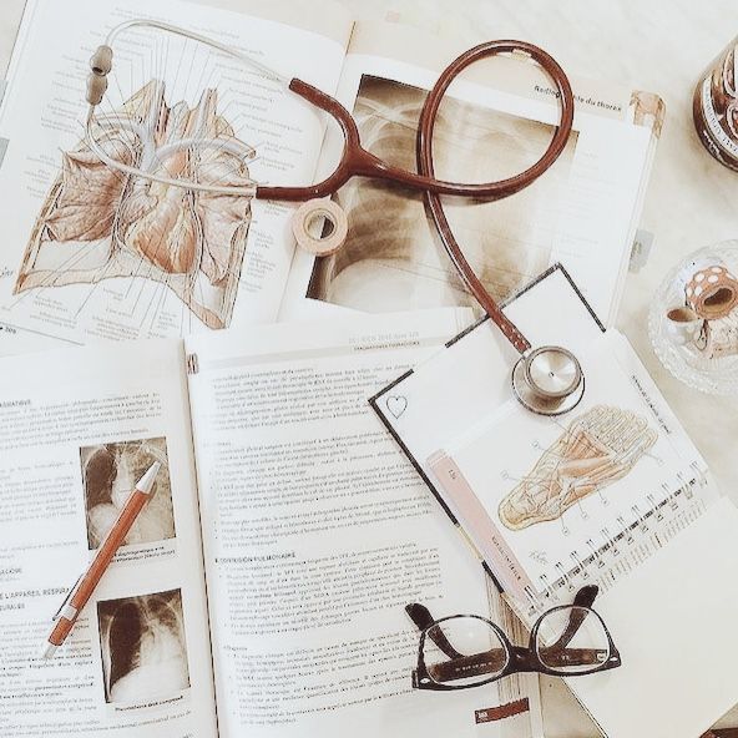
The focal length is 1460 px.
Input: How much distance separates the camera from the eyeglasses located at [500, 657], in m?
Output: It's 0.988m away.
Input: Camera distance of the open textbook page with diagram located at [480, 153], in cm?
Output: It's 102.4cm away.
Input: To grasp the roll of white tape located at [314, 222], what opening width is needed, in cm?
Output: roughly 3.9cm
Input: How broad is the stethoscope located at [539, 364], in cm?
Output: About 16.0cm.
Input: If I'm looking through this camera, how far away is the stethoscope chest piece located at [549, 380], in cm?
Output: Somewhere near 97.9cm.
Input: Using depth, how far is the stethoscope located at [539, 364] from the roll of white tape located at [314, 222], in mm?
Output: roughly 184mm
